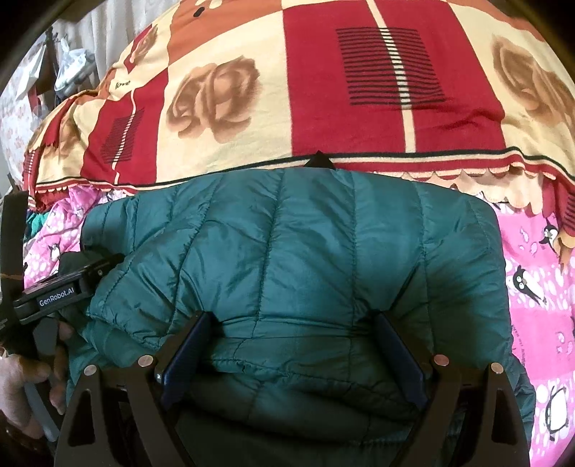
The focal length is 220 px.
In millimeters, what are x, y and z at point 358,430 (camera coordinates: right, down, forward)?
(29, 75, 70)

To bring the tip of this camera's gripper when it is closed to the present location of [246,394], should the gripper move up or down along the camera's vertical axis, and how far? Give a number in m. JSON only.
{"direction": "down", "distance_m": 0.027}

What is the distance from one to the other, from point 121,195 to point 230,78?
35.2cm

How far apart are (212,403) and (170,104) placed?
0.45 meters

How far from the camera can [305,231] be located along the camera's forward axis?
12.0 cm

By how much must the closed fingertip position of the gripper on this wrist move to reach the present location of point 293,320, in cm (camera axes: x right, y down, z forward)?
(0.1, -0.5, -2.5)

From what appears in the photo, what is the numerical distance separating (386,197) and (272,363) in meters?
0.12

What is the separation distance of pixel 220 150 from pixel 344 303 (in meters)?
0.28

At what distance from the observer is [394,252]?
0.12 m

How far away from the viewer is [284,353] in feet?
0.30

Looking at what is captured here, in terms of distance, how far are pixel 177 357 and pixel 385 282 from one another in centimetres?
10.6

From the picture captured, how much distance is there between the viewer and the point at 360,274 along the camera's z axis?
113mm

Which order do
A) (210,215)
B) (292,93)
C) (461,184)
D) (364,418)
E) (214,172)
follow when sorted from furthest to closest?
(214,172)
(292,93)
(461,184)
(210,215)
(364,418)

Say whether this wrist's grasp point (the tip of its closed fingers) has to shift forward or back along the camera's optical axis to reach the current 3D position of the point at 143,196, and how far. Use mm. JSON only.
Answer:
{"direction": "forward", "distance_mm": 49}

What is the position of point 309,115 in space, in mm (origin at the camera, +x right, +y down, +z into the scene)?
(24, -167, 228)

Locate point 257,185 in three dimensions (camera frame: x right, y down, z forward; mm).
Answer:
(-22, -47, 145)

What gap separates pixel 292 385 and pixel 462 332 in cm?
9.4

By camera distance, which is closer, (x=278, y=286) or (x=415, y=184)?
(x=278, y=286)

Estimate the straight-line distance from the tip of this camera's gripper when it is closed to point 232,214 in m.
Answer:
0.07

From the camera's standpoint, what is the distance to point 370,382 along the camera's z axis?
0.253ft

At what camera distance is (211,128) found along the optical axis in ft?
0.91

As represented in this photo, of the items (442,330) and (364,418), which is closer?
(364,418)

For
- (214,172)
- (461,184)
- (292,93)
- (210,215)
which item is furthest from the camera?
(214,172)

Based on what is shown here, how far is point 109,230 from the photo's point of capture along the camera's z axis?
16.8cm

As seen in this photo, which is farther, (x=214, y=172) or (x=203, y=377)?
(x=214, y=172)

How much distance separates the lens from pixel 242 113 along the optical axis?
0.25 m

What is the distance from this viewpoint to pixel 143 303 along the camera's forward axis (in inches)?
4.44
